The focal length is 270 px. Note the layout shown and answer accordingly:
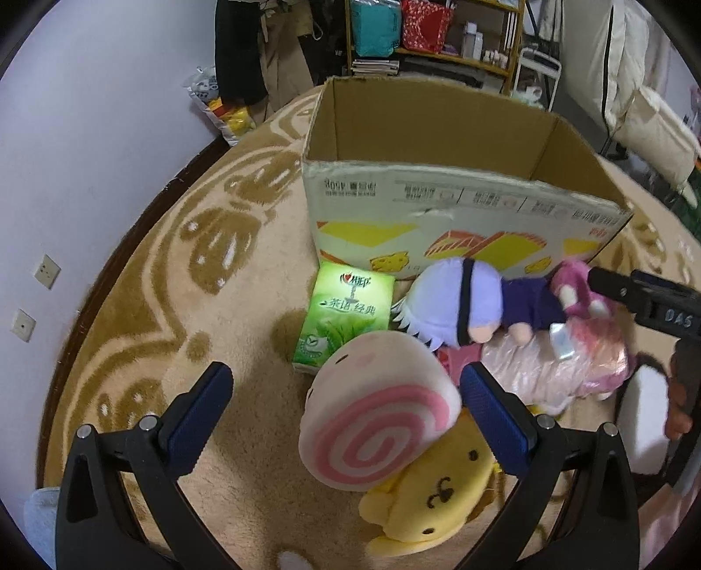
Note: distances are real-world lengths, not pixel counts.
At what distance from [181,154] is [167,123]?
170 millimetres

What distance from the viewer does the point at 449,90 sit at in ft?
0.611

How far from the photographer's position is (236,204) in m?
0.270

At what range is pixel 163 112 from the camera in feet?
2.305

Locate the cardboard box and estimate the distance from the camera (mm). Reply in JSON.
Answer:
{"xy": [443, 224], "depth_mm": 150}

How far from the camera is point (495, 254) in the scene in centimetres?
17.6

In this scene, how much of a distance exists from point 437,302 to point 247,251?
0.171 m

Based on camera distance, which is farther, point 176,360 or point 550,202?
point 176,360

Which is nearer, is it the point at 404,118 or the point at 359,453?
the point at 359,453

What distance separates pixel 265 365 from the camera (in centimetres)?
17.6

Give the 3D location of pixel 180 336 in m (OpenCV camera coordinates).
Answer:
(-0.145, 0.044, 0.201)

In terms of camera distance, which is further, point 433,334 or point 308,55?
point 308,55

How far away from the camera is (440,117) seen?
0.698ft

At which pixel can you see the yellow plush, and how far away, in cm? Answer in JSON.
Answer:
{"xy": [432, 496], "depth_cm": 9.5}

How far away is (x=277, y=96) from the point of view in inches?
35.65

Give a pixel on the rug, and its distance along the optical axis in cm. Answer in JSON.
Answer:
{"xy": [246, 333], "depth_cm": 18.8}

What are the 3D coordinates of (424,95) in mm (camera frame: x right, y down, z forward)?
(71, -174, 194)

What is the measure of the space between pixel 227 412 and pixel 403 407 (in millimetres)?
127

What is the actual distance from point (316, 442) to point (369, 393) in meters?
0.033

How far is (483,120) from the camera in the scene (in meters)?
0.207
